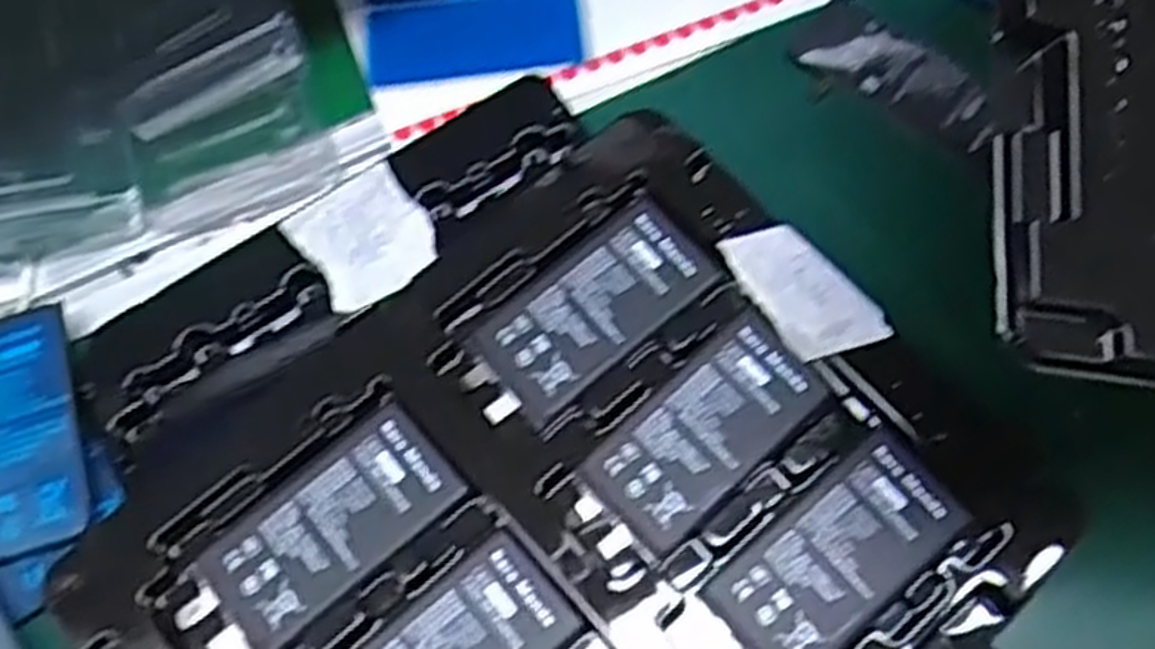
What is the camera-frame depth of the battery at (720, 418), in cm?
37.3
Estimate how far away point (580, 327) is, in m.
0.386
